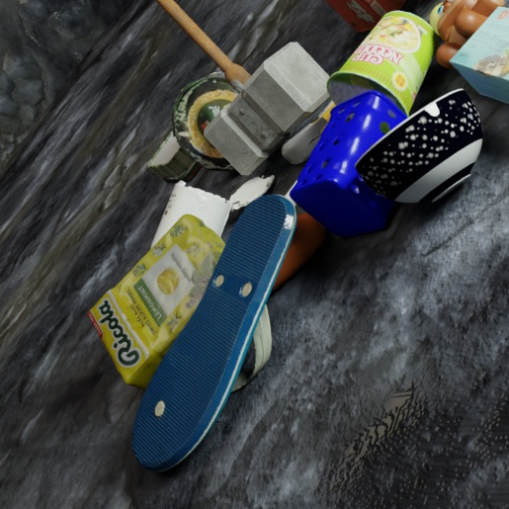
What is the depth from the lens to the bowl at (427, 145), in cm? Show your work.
Edge pixels: (372, 189), (477, 109)
Physical span across the line of sight ≈ 11.8 cm
Span in pixels = sqrt((477 - 372)^2 + (189 - 109)^2) = 132 px
Focal length ≈ 910 px
Distance = focal length * physical span / span in pixels = 910 * 11.8 / 132 = 81.3 cm
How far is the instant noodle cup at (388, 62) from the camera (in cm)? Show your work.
Edge pixels: (332, 100), (429, 24)
Physical span across the line of sight ≈ 13.4 cm
Span in pixels = sqrt((429 - 332)^2 + (100 - 24)^2) = 123 px
Distance = focal length * physical span / span in pixels = 910 * 13.4 / 123 = 99.1 cm
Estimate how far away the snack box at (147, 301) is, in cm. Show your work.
Edge pixels: (200, 219), (112, 360)
Physical span across the line of sight ≈ 19.1 cm
Span in pixels = sqrt((200 - 112)^2 + (360 - 219)^2) = 166 px
Distance = focal length * physical span / span in pixels = 910 * 19.1 / 166 = 104.7 cm
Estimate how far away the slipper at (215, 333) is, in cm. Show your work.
Edge pixels: (290, 202), (147, 469)
Physical span across the line of sight ≈ 29.7 cm
Span in pixels = sqrt((290 - 147)^2 + (469 - 202)^2) = 303 px
Distance = focal length * physical span / span in pixels = 910 * 29.7 / 303 = 89.2 cm
